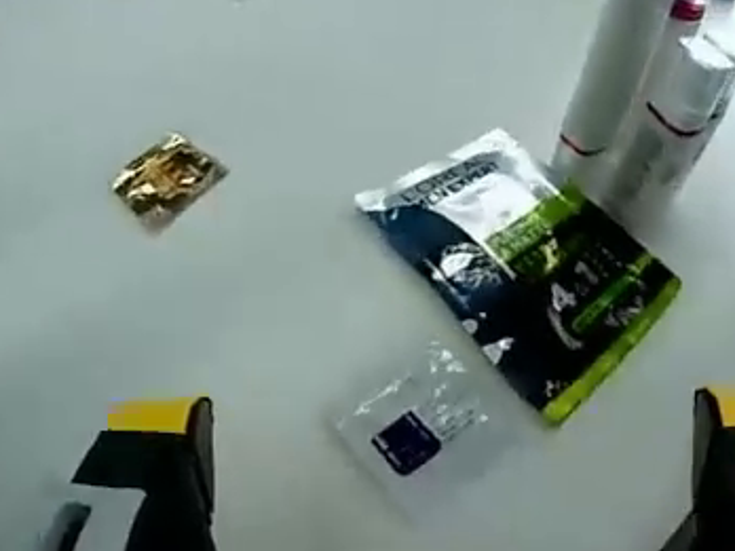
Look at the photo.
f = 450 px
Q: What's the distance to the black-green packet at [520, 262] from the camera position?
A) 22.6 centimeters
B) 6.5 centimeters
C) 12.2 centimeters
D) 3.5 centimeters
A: A
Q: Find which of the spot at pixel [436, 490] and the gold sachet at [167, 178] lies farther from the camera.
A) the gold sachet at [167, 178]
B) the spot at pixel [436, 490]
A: A
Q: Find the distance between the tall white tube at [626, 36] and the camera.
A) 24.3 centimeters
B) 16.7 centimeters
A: B
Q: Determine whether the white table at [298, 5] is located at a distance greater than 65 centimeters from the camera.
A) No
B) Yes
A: A
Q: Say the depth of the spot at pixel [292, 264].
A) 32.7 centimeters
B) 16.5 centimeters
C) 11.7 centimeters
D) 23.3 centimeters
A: D
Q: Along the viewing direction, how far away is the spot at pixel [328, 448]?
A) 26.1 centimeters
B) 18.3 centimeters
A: B
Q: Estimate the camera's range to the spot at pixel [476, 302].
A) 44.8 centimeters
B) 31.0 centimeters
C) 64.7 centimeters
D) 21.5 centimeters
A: D
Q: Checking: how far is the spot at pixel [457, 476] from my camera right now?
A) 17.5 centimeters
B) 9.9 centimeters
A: A
